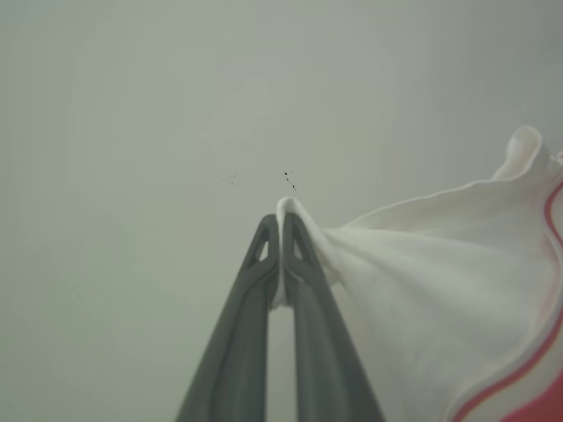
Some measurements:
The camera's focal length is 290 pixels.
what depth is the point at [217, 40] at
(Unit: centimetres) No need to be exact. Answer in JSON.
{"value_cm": 38}
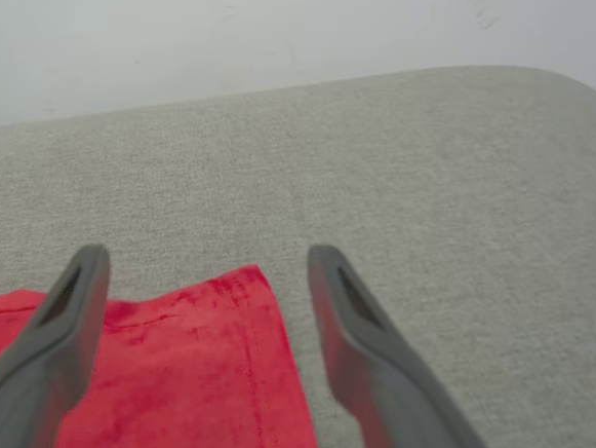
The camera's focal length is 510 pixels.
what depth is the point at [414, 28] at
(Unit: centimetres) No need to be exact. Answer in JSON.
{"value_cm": 56}
